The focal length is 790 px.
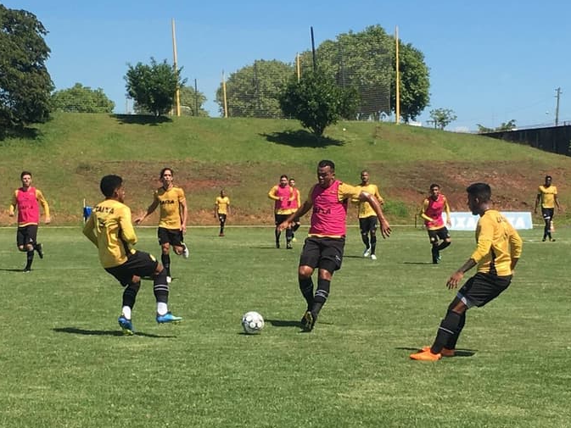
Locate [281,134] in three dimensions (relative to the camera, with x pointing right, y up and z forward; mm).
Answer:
(-370, 6981, 69473)

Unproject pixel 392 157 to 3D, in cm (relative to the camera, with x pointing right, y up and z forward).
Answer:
(878, 467, 6520)

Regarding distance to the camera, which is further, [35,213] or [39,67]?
[39,67]

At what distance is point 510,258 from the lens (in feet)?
28.8

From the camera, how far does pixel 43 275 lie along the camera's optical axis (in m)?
17.9

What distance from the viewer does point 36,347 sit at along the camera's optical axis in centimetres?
924

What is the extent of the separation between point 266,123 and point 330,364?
64.8 m

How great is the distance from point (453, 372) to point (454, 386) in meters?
0.60

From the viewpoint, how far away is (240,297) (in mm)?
13900

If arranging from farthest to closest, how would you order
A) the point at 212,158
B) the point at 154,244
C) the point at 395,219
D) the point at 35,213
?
the point at 212,158 > the point at 395,219 > the point at 154,244 > the point at 35,213

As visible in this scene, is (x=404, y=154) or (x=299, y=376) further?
(x=404, y=154)

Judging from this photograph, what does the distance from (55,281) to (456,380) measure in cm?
1099

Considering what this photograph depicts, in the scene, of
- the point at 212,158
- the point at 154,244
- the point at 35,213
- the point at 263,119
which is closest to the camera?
the point at 35,213

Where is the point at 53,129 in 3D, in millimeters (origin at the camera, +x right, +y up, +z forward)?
(-18724, 6836, 64011)

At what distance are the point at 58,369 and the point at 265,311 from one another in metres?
4.70

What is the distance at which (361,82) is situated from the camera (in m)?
73.3

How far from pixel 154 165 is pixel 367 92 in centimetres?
2431

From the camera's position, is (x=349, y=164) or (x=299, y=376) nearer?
(x=299, y=376)

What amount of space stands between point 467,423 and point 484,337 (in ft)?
13.5

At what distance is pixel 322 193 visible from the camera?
11.3 m

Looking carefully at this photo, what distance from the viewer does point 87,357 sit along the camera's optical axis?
8656 millimetres

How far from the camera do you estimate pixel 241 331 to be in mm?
10360

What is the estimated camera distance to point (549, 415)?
635cm
